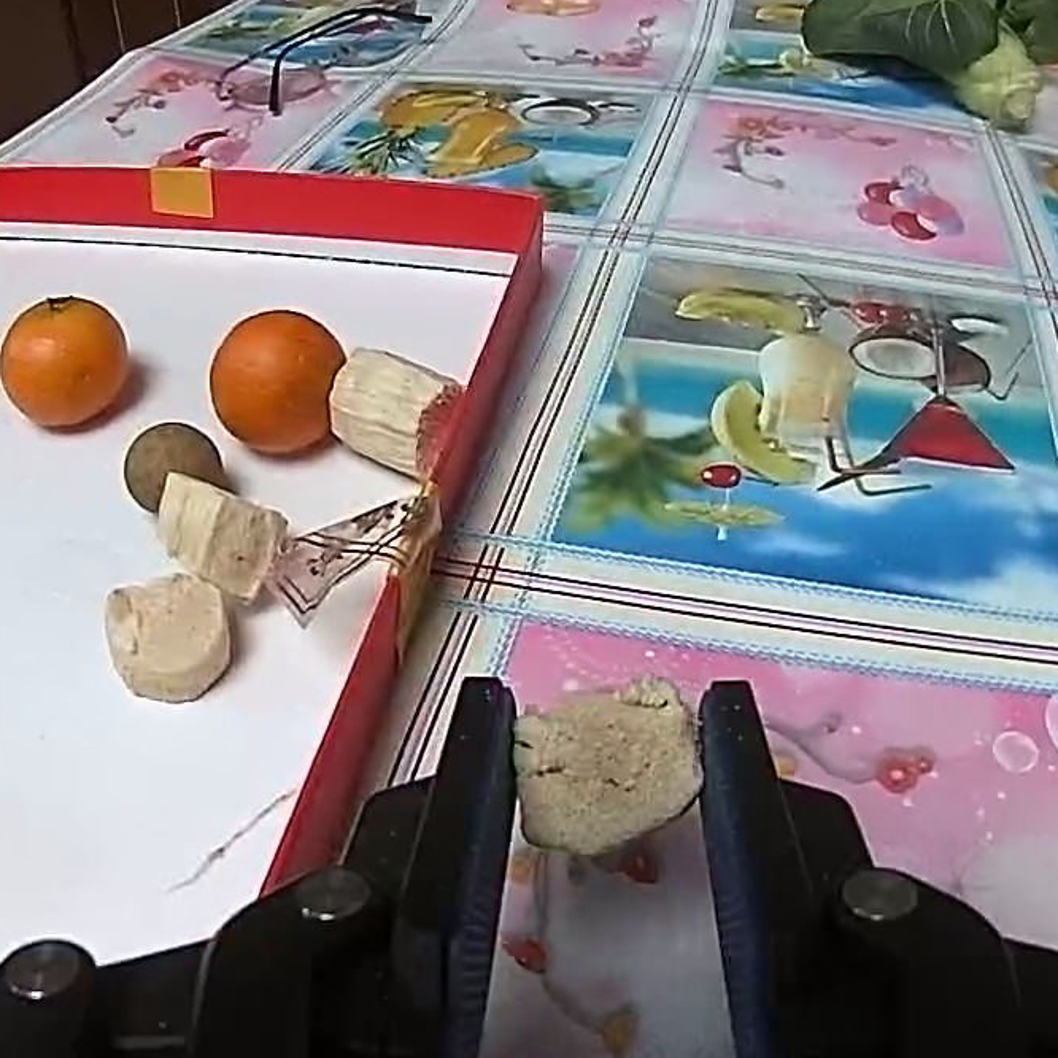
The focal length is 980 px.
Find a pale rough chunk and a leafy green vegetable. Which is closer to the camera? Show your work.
Pale rough chunk: at (602, 768), depth ≈ 11.5 cm
Leafy green vegetable: at (982, 21), depth ≈ 39.8 cm
Compare the depths: 11.5 < 39.8
Closer to the camera: pale rough chunk
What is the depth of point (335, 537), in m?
0.18
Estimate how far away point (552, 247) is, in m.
0.31
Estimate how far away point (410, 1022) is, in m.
0.07
